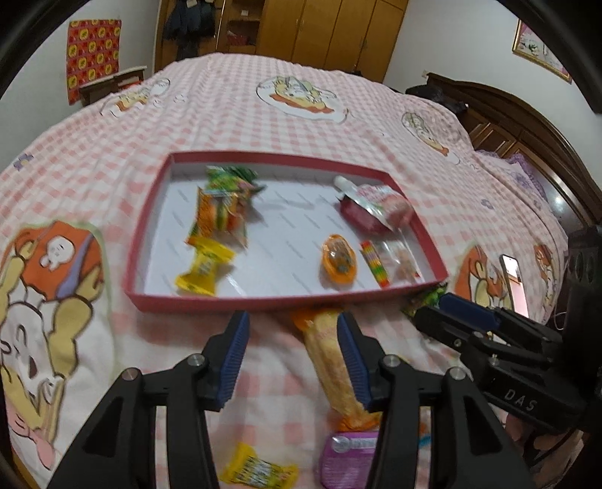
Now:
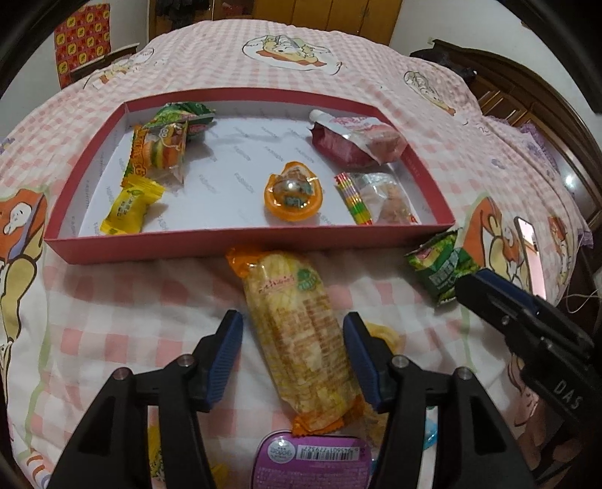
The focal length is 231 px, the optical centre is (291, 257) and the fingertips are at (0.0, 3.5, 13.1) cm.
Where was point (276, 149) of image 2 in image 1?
[313, 217]
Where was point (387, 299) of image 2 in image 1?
[400, 335]
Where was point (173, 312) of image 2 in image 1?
[248, 353]
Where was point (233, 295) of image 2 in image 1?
[295, 341]
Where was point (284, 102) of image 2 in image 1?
[313, 168]
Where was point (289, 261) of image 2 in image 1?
[334, 316]
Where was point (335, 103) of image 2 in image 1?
[354, 170]
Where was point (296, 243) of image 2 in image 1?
[340, 301]
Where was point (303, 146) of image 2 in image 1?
[333, 214]
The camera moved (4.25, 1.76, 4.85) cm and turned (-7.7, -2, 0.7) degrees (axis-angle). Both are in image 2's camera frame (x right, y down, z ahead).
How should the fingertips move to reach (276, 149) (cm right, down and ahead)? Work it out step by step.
Match in image 1: (313, 217)
Lens distortion: small
Corrected for the turn = (313, 217) rotated by (7.7, 2, -0.7) degrees = (321, 183)
Parallax in x = 321 - 276 = 45 px
Pixels from centre = 321 - 291 = 30 px
Depth = (focal length * move right - pixels from centre * move ahead) / parallax = (231 * 4.25 - 30 * 4.85) / 45 = (981.75 - 145.5) / 45 = 836.25 / 45 = 18.6 cm
Right of the camera ~ -1.3 cm
Down from the camera ~ -9.4 cm
Offset = (right, down, depth) - fingertips = (-1.3, -9.4, 18.6) - (0.0, 3.5, 13.1) = (-1.3, -12.9, 5.5) cm
If I closed now, would that point be between the fingertips? no
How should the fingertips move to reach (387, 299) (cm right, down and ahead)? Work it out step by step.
Match in image 1: (400, 335)
Lens distortion: too large to triangulate
Depth ~ 13.7 cm
Right of the camera ~ 6.2 cm
Down from the camera ~ 2.7 cm
Offset = (right, down, depth) - fingertips = (6.2, 2.7, 13.7) - (0.0, 3.5, 13.1) = (6.2, -0.8, 0.6) cm
If I closed now, would that point be between the fingertips? no
